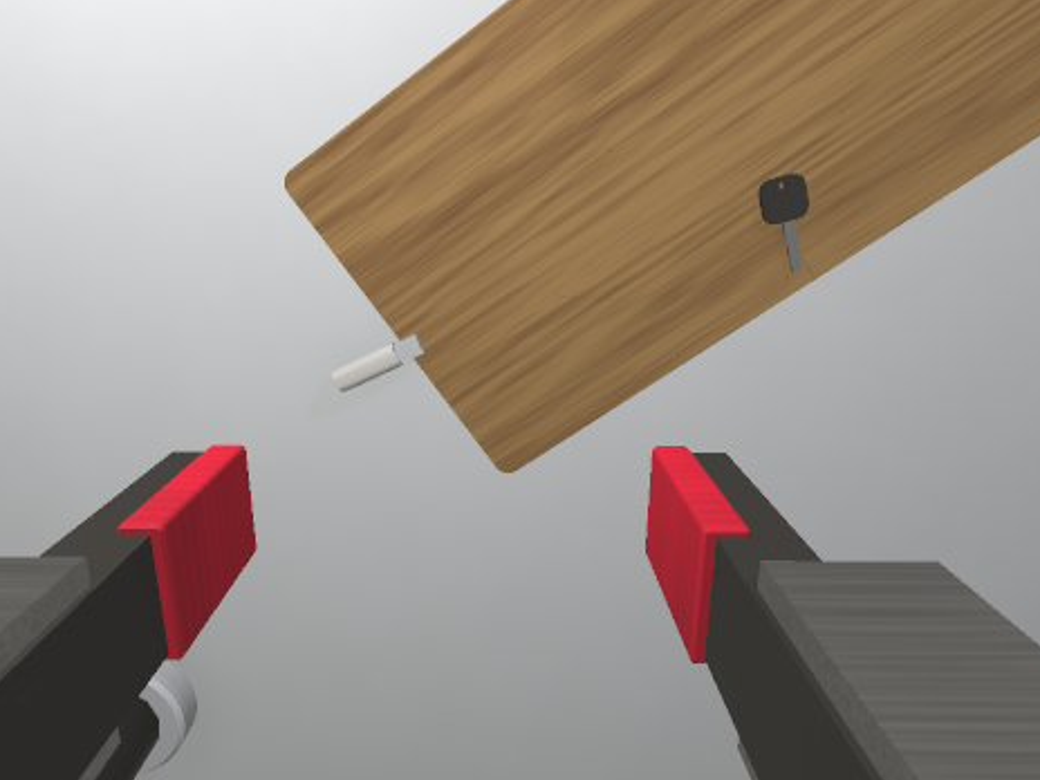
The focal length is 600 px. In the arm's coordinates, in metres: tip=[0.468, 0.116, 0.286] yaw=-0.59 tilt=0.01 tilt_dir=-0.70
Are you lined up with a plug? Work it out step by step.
Plug: pixel (377, 364)
Spot straight below the gripper: (477, 302)
Gap right in the picture ≈ -0.058 m
Gap up in the picture ≈ -0.034 m
Picture right, in the arm's axes = (cos(yaw), sin(yaw)) = (cos(-0.59), sin(-0.59)) = (0.831, -0.556)
Picture up, in the arm's axes = (-sin(yaw), cos(yaw)) = (0.556, 0.831)
Move = gap right × picture right + gap up × picture up = -0.058 × (0.831, -0.556) + (-0.034) × (0.556, 0.831) = (-0.067, 0.004) m
New position = tip + move = (0.468, 0.116) + (-0.067, 0.004) = (0.401, 0.120) m
Length of the move = √((-0.067)² + 0.004²) = 0.067 m
Lined up (within 0.02 m)? 0.067 ≥ 0.02, so no
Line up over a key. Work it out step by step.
Key: pixel (785, 209)
Spot straight below the gripper: (477, 302)
Gap right in the picture ≈ 0.174 m
Gap up in the picture ≈ 0.054 m
Picture right, in the arm's axes = (cos(yaw), sin(yaw)) = (cos(-0.59), sin(-0.59)) = (0.831, -0.556)
Picture up, in the arm's axes = (-sin(yaw), cos(yaw)) = (0.556, 0.831)
Move = gap right × picture right + gap up × picture up = 0.174 × (0.831, -0.556) + 0.054 × (0.556, 0.831) = (0.175, -0.052) m
New position = tip + move = (0.468, 0.116) + (0.175, -0.052) = (0.643, 0.064) m
Length of the move = √(0.175² + (-0.052)²) = 0.183 m
Lined up before moving (within 0.02 m)? 0.183 ≥ 0.02, so no
